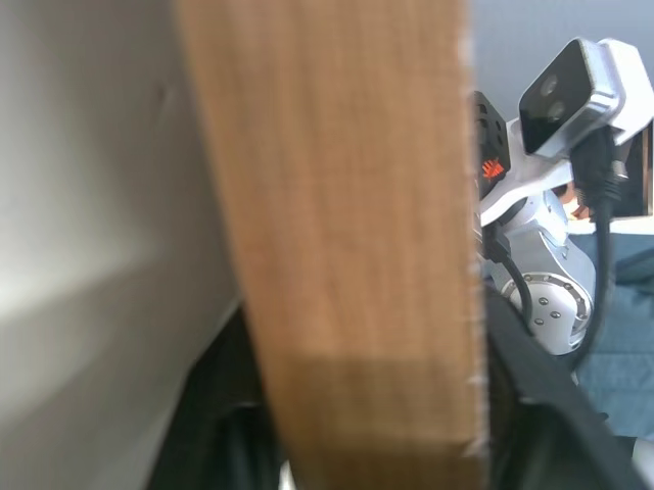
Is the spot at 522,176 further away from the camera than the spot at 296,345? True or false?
true

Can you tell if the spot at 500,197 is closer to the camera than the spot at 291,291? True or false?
false

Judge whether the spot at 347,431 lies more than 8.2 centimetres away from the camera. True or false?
false

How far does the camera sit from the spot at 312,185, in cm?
~5.5 centimetres

